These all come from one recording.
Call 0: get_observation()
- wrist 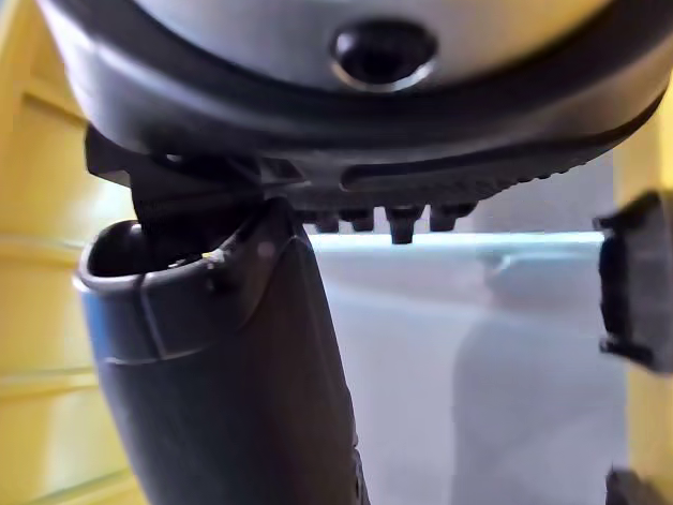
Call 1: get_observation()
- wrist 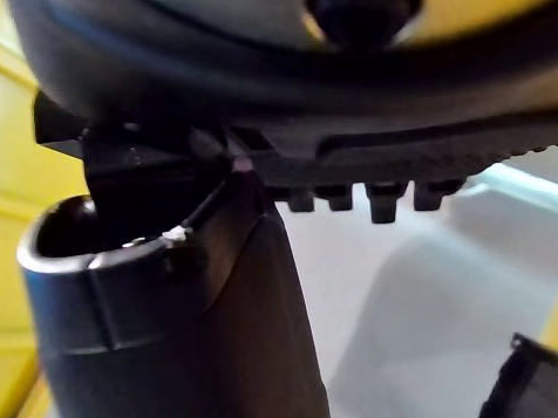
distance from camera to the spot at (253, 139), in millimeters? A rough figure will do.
69
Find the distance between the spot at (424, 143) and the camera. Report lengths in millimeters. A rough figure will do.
65
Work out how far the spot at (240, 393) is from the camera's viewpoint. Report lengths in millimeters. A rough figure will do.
62
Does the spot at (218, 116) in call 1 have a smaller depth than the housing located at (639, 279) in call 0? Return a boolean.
True
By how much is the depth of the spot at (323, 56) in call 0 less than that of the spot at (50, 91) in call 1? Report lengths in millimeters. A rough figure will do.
29
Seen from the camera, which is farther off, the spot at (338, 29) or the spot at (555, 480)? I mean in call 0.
spot at (555, 480)
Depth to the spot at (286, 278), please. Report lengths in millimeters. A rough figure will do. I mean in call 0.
62
